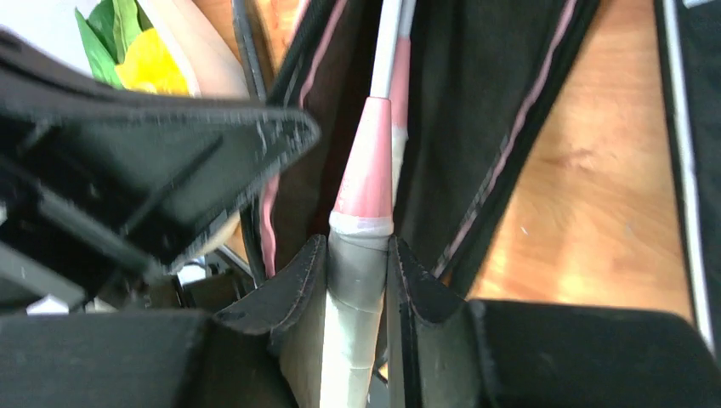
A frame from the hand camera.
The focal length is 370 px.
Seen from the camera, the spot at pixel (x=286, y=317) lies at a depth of 7 centimeters.
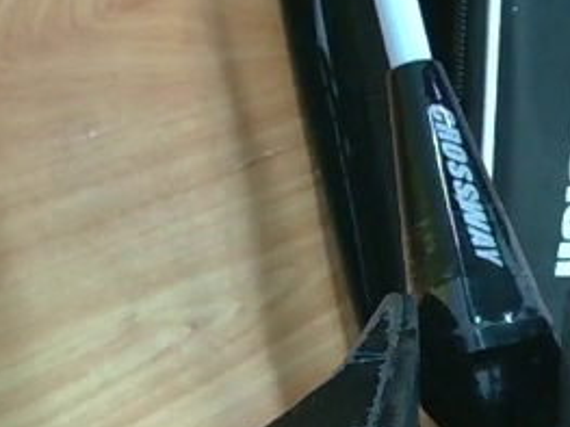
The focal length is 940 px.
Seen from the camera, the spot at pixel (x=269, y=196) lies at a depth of 29 centimeters.
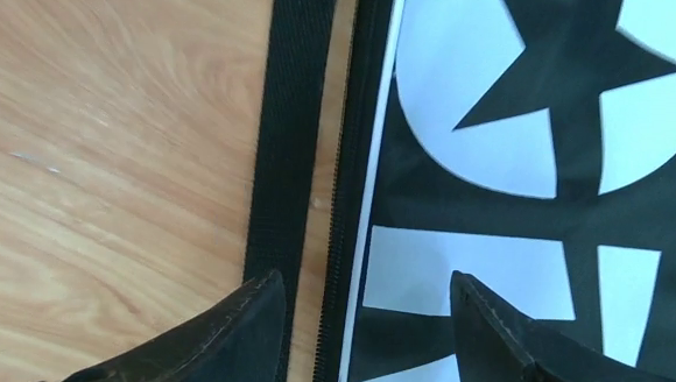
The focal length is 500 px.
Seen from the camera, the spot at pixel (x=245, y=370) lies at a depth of 10 centimeters.
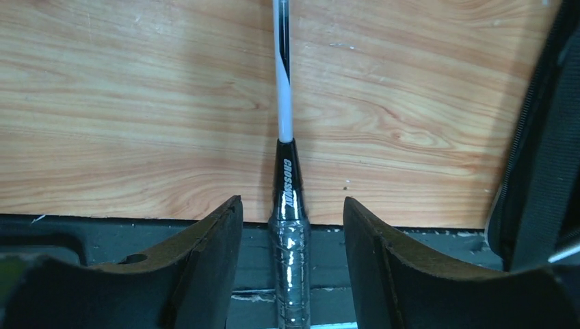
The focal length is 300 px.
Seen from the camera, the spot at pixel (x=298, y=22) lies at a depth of 14 centimeters.
